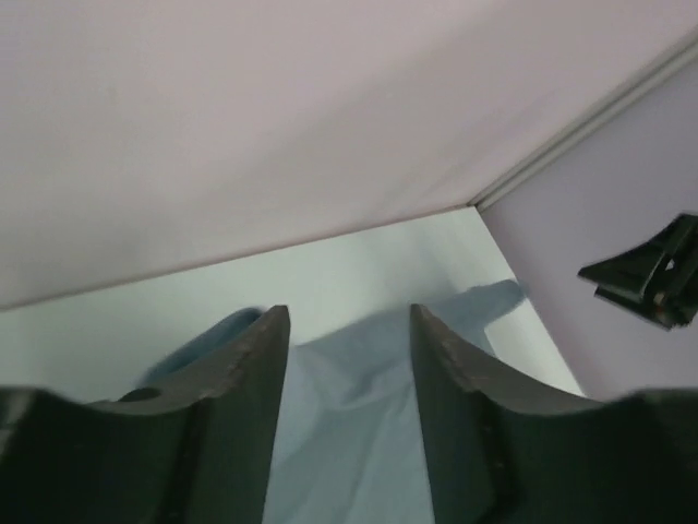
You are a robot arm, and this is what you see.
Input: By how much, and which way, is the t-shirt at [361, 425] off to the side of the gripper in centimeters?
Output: 1.2 right
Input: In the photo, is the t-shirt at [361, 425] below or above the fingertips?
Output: below
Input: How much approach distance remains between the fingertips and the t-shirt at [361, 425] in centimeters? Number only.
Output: 9.1
